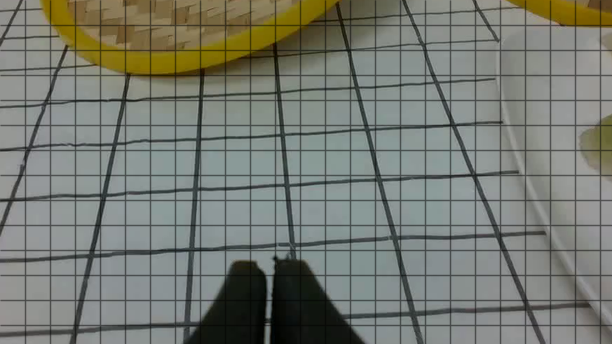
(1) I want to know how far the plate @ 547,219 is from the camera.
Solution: The distance from the camera to the plate @ 547,219 is 283 millimeters.
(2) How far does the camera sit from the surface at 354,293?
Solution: The picture puts the surface at 354,293 at a depth of 278 millimeters.
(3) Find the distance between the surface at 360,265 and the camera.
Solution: In this image, the depth of the surface at 360,265 is roughly 289 millimeters.
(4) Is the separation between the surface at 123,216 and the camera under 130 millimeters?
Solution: no
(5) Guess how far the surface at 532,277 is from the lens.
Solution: The picture puts the surface at 532,277 at a depth of 286 millimeters.
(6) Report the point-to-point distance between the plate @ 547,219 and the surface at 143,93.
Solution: distance from the plate @ 547,219 to the surface at 143,93 is roughly 236 millimeters
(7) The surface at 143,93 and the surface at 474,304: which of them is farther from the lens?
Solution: Checking the surface at 143,93 against the surface at 474,304, the farther from the camera turns out to be the surface at 143,93.
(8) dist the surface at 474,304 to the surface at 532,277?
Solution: The segment joining the surface at 474,304 and the surface at 532,277 has a length of 31 millimeters.
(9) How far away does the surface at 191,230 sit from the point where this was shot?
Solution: The camera sees the surface at 191,230 at a depth of 303 millimeters.
